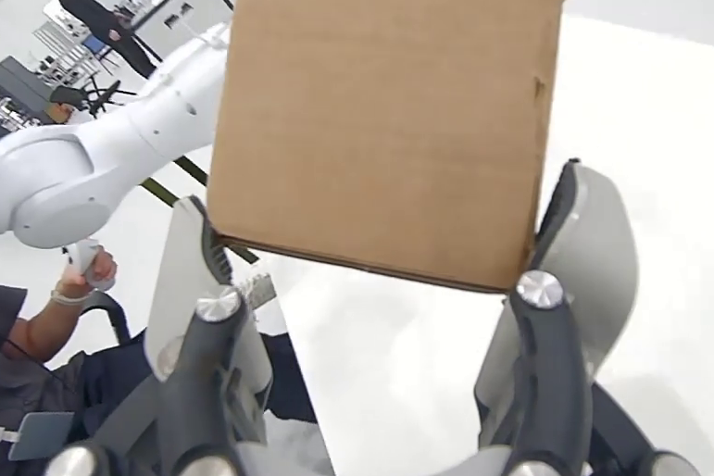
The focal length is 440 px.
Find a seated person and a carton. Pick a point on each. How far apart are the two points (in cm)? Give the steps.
Seated person: at (10, 384), depth ~ 67.1 cm
Carton: at (384, 95), depth ~ 10.0 cm
Difference in the image plane ~ 68.9 cm
Depth difference = 67.1 - 10.0 = 57.1 cm
Distance = sqrt(difference in the image plane**2 + depth difference**2) = sqrt(68.9**2 + 57.1**2) = 89.5 cm
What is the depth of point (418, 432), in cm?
41.1
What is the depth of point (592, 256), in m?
0.087
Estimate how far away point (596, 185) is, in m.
0.099
